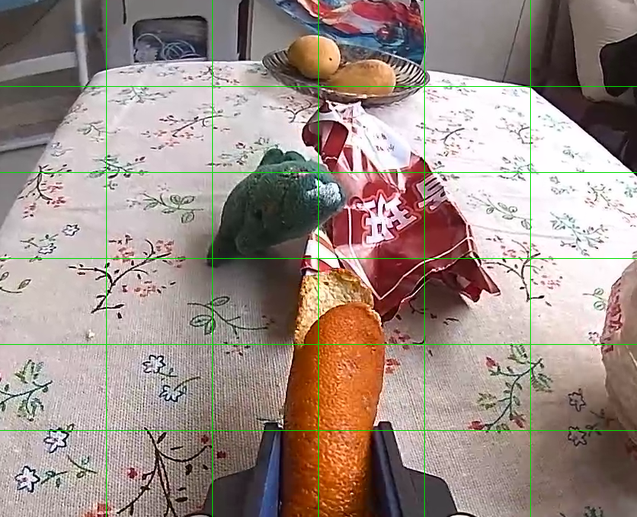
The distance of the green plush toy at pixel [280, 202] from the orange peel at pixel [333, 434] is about 4 inches.
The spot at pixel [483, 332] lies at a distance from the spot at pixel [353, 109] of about 5 inches.
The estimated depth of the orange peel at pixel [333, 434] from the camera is 4 inches.
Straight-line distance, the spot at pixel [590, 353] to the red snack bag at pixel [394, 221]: 5 inches.
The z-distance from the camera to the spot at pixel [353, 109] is 10 inches.
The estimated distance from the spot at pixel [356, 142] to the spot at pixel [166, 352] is 5 inches.
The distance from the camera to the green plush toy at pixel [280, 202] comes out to 7 inches.
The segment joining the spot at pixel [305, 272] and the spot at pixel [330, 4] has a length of 44 inches.
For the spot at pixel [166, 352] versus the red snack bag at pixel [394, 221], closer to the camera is the spot at pixel [166, 352].
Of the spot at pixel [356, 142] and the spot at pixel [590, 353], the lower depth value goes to the spot at pixel [590, 353].
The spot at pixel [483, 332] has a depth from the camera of 8 inches.
